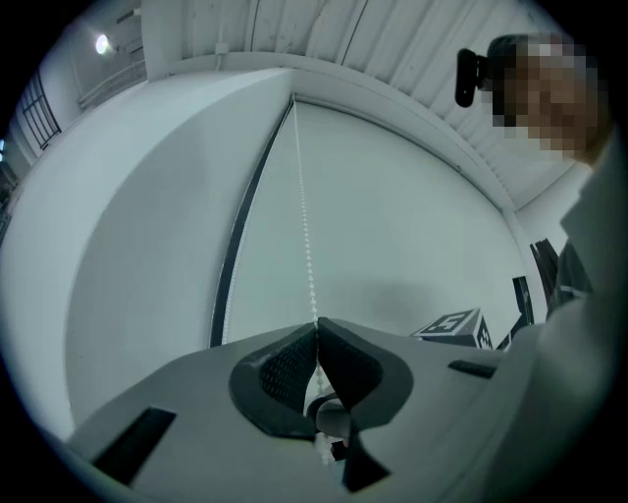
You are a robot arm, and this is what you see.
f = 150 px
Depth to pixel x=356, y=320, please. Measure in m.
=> 0.253 meters
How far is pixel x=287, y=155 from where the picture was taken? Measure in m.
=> 0.414 meters
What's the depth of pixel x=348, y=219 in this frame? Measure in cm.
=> 35.4 centimeters
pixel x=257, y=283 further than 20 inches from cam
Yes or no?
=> no
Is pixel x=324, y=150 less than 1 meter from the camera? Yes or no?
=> yes
